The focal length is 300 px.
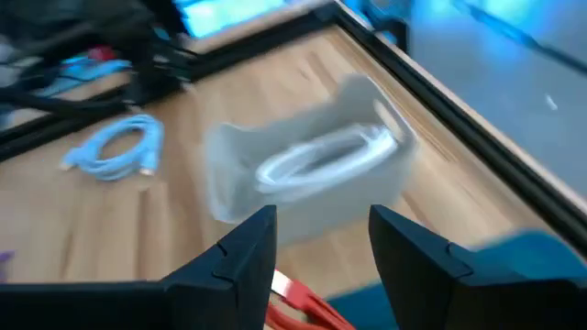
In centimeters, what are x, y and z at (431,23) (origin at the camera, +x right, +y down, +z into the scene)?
(91.6, -98.2, 203.8)

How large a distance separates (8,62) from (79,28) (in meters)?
0.174

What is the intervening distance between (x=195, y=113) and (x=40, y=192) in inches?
10.63

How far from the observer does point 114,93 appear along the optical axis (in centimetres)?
57.8

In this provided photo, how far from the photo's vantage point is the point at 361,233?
303 mm

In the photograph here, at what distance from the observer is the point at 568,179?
117.1 centimetres

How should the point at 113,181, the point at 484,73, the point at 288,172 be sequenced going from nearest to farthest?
the point at 288,172, the point at 113,181, the point at 484,73

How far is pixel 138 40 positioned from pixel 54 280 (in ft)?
1.228

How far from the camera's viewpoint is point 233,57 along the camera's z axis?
56.3 centimetres

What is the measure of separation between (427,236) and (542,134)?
164.0 centimetres

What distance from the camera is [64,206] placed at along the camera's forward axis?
0.431 metres

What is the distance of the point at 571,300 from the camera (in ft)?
0.118

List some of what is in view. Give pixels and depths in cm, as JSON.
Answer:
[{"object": "white bin", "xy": [312, 174], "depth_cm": 24.7}]

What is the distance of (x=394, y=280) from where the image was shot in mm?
84

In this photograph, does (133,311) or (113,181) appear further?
(113,181)

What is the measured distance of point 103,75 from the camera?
666 millimetres

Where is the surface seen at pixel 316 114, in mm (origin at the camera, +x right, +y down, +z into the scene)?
(22, -63, 368)

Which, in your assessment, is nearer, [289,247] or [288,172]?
[289,247]
